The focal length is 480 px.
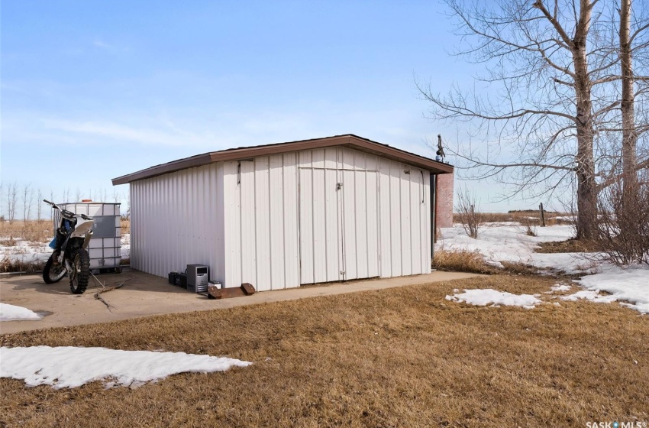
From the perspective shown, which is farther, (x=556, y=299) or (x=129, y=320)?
(x=556, y=299)

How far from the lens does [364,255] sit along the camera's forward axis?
9.16 meters

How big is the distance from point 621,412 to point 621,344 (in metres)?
2.04

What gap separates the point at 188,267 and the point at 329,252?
8.17 ft

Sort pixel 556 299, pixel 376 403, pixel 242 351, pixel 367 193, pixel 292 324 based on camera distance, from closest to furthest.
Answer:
pixel 376 403 < pixel 242 351 < pixel 292 324 < pixel 556 299 < pixel 367 193

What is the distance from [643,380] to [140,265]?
10247 millimetres

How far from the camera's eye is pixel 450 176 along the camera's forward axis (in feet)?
56.2

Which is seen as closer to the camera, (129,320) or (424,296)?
(129,320)

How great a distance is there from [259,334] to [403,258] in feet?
16.4

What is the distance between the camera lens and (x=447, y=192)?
17203 millimetres

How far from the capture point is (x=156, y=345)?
194 inches

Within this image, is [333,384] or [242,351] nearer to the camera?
[333,384]

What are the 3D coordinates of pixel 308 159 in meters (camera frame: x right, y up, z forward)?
(-0.28, 0.98, 8.52)

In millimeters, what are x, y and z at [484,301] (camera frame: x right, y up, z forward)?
(2386, -1304, 7086)

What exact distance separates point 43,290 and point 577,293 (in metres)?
8.97

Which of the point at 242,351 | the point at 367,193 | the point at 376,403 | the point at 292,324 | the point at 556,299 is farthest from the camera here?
the point at 367,193

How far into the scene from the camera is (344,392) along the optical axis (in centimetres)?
357

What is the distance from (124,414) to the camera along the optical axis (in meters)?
3.22

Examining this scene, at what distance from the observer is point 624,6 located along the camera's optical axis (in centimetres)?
1497

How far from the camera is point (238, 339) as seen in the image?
511 cm

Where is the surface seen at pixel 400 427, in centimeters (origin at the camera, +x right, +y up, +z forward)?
(49, -136, 303)

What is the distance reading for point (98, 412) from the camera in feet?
10.7

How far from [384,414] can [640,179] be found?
29.2 feet
